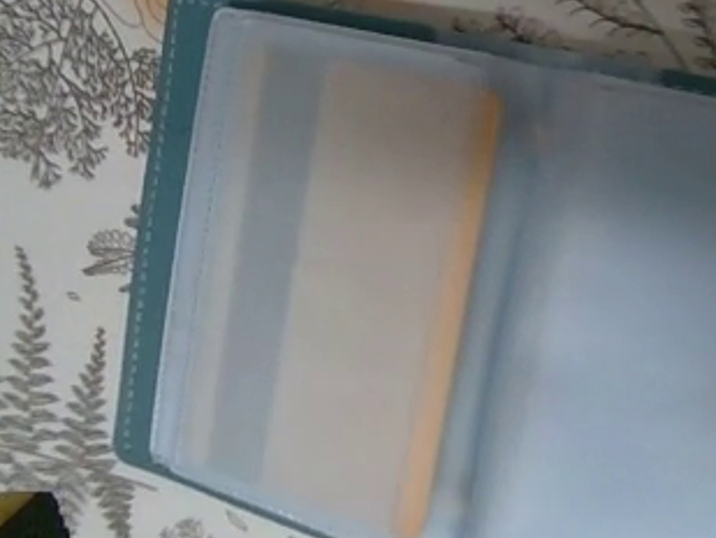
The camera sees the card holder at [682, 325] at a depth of 13.9 centimetres.
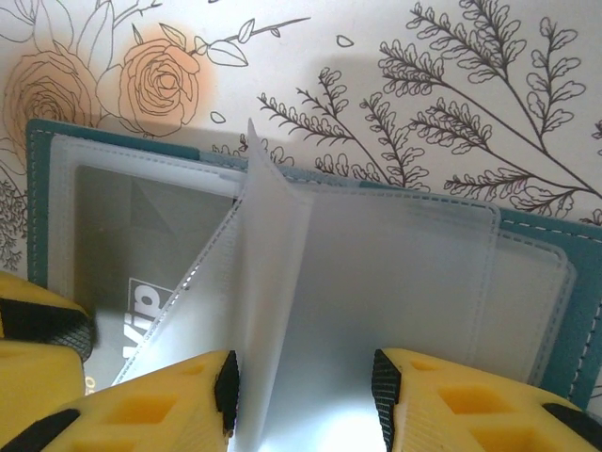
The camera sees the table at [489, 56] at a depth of 7.8 centimetres.
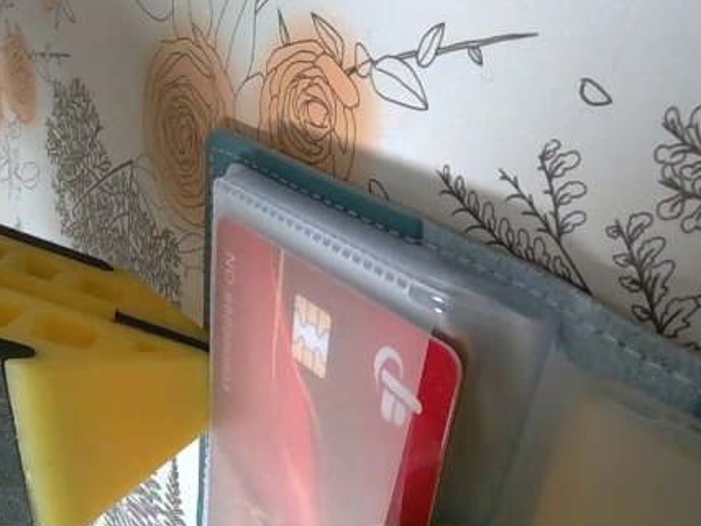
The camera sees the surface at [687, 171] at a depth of 6.4 centimetres.
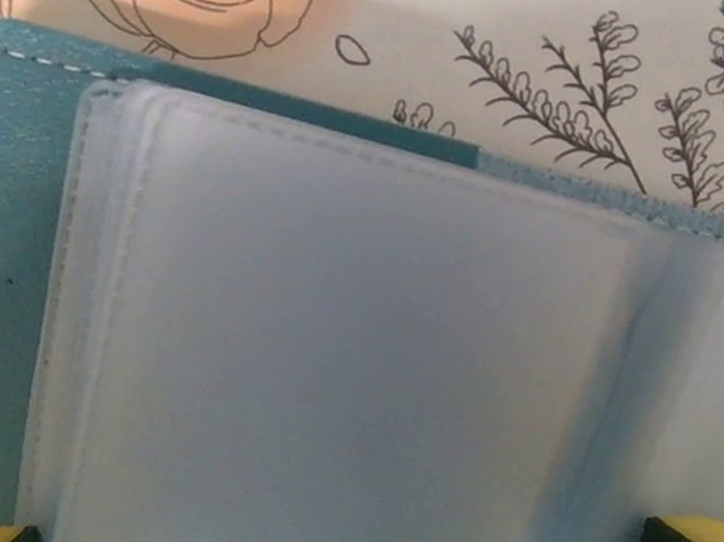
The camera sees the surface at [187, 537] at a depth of 8.2 centimetres.
